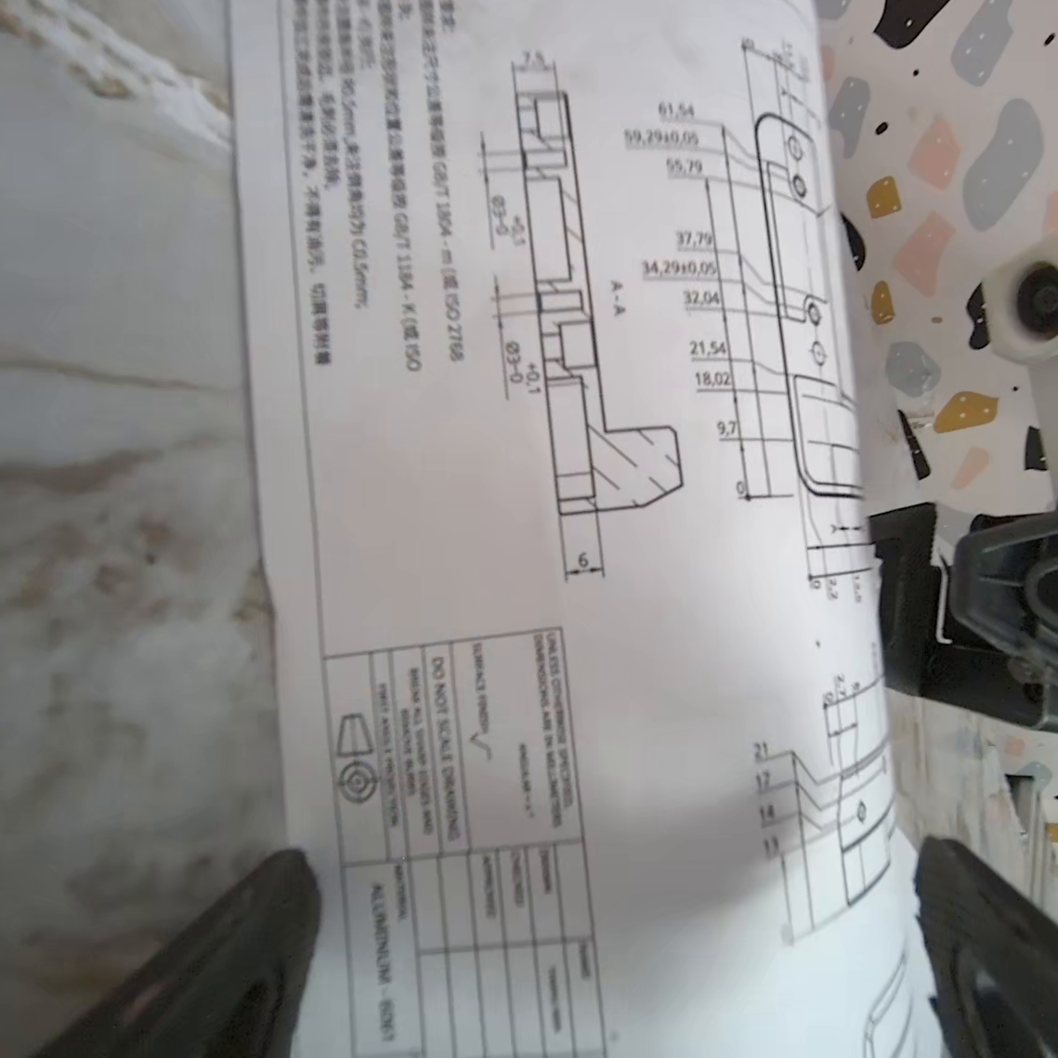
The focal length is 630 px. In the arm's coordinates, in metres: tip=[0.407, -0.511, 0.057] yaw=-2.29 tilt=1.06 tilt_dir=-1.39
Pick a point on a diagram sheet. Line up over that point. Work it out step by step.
Diagram sheet: at (557, 522)
Going straight down, the gripper lands at: (539, 877)
Gap right in the image ~ -0.006 m (measured parallel to the ground, though from here the point appears right of the landing spot)
Gap up in the image ~ 0.054 m
Image right, in the arm's axes = (cos(yaw), sin(yaw)) = (cos(-2.29), sin(-2.29)) = (-0.659, -0.752)
Image up, in the arm's axes = (-sin(yaw), cos(yaw)) = (0.752, -0.659)
Move = gap right * image right + gap up * image up = -0.006 * (-0.659, -0.752) + 0.054 * (0.752, -0.659) = (0.045, -0.031) m
New position = tip + move = (0.407, -0.511) + (0.045, -0.031) = (0.452, -0.542) m
Length of the move = sqrt(0.045**2 + (-0.031)**2) = 0.055 m
Already lined up (within 0.02 m)? 0.055 >= 0.02, so no
